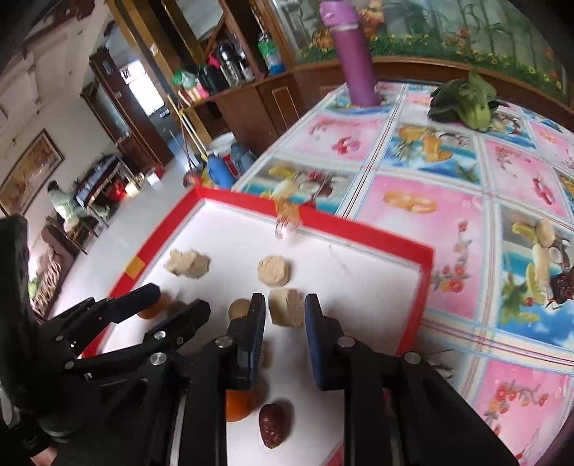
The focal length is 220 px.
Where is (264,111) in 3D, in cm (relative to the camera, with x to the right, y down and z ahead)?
(-12.4, -82.6, 121.5)

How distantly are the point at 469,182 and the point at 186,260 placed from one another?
0.300 m

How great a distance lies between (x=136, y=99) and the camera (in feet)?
7.339

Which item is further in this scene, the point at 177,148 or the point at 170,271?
the point at 177,148

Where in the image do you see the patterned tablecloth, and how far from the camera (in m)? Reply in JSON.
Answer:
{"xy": [448, 186], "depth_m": 0.175}

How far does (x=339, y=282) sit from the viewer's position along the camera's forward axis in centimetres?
15.7

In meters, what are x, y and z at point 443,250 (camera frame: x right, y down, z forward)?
(0.127, 0.006, 0.144)

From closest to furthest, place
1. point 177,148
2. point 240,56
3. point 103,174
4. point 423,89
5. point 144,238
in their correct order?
point 423,89, point 240,56, point 144,238, point 103,174, point 177,148

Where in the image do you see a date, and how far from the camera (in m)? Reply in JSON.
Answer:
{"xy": [274, 423], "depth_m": 0.098}

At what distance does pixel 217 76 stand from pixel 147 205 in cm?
182.4

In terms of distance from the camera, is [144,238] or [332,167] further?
[144,238]

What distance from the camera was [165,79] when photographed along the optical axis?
1.322m

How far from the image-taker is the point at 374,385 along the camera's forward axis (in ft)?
0.170

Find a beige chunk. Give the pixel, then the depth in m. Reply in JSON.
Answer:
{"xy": [287, 312], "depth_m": 0.135}

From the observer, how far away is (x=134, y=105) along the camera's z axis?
226.1cm

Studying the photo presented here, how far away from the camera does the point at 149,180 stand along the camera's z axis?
2710 millimetres

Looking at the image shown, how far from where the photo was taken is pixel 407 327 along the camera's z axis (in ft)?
0.386

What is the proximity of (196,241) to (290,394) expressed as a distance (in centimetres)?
18.1

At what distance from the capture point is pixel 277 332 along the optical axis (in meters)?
0.147

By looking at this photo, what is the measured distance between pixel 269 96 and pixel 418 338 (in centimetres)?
141.6

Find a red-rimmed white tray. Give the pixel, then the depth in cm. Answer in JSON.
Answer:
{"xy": [358, 229], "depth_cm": 15.3}
